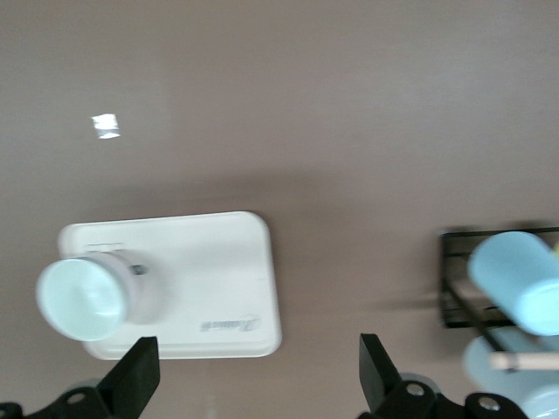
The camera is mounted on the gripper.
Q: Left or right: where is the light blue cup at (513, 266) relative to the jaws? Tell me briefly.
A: right
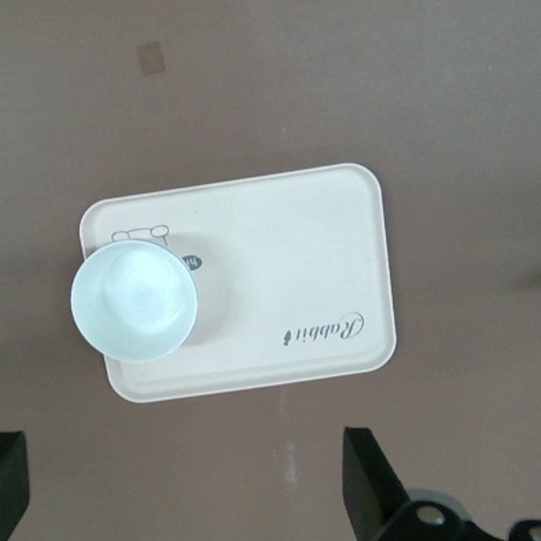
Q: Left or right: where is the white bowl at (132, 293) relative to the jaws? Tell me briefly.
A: left
